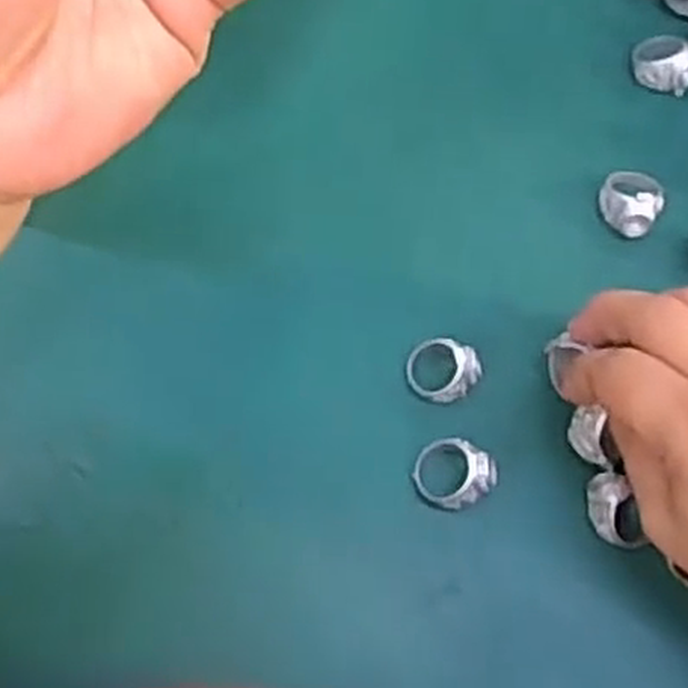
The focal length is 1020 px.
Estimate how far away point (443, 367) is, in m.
0.38
